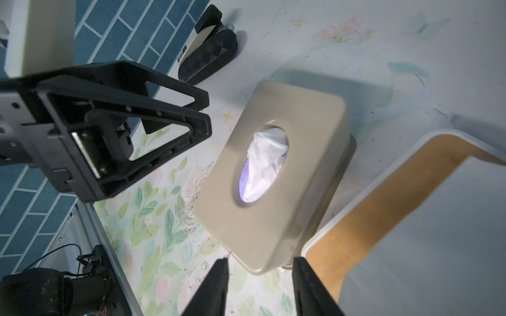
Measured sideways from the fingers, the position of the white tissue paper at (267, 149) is 1 centimetre to the right.
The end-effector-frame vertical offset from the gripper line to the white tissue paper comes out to 2 centimetres up.
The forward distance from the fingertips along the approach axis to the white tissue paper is 10 centimetres.
